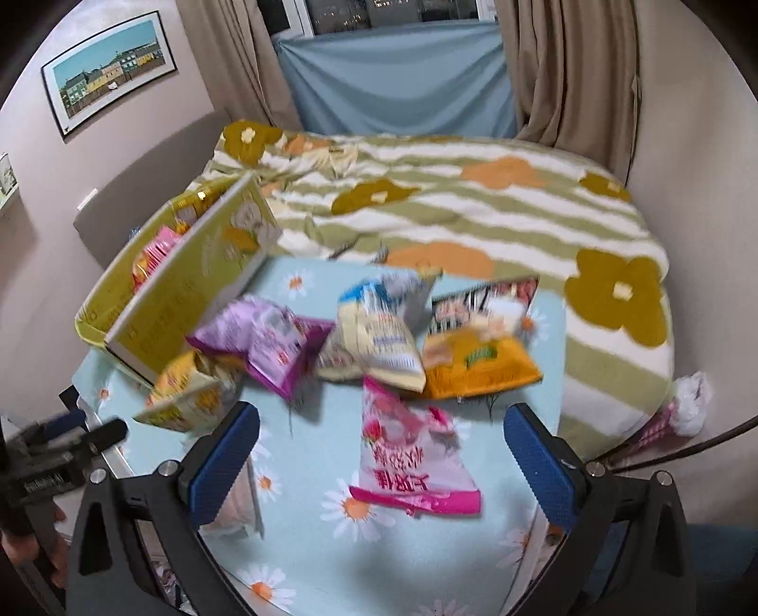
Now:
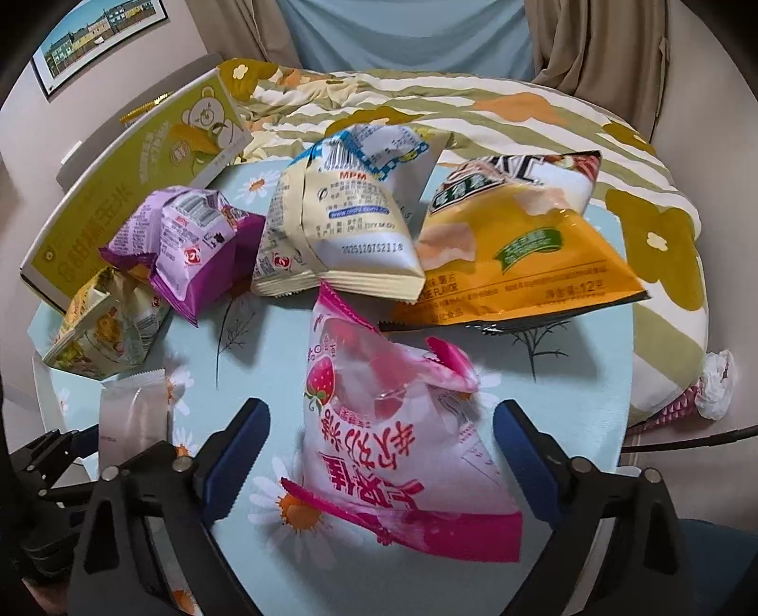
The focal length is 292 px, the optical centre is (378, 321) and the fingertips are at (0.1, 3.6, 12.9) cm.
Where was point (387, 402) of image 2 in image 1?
[410, 439]
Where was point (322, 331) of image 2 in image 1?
[371, 404]
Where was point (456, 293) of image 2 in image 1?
[442, 380]
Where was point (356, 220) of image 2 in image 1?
[389, 346]
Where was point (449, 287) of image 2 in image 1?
[439, 377]
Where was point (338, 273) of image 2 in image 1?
[376, 371]
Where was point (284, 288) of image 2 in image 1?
[338, 376]
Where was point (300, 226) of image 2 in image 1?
[356, 345]
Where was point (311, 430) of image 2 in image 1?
[366, 458]
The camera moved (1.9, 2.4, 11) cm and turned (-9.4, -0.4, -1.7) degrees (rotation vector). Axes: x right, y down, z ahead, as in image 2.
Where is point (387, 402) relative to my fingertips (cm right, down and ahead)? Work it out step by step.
Match in image 1: (410, 439)
Lens distortion: too large to triangulate
Estimated depth ≈ 9.3 cm
Right of the camera = (x - centre x) · depth / focal length = (387 - 378) · 9.3 / 292 = 0.3 cm
Down from the camera = (y - centre y) · depth / focal length = (402 - 321) · 9.3 / 292 = 2.6 cm
From the fingertips = (right, down, depth) - fingertips = (0.3, 2.6, 9.3) - (0.1, 3.6, 12.9) = (0.2, -1.0, -3.6) cm
Between the fingers? no
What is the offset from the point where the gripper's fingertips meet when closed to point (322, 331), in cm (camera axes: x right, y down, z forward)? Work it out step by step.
Match in image 1: (371, 404)
Lens distortion: small
Corrected for the turn = (371, 404) rotated by (9.4, 0.4, 1.7) degrees = (372, 354)
Disparity in x = 372 - 322 = 50 px
Pixels from centre = 372 - 378 = -6 px
Depth = (focal length · move right - pixels from centre · move ahead) / disparity = (292 · 1.9 - (-6) · 11) / 50 = (554.8 - (-66)) / 50 = 620.8 / 50 = 12.4 cm
Right of the camera = (x - centre x) · depth / focal length = (322 - 378) · 12.4 / 292 = -2.4 cm
Down from the camera = (y - centre y) · depth / focal length = (331 - 321) · 12.4 / 292 = 0.4 cm
From the fingertips = (right, down, depth) - fingertips = (-2.4, 0.4, 12.4) - (0.1, 3.6, 12.9) = (-2.5, -3.2, -0.5) cm
Between the fingers? no
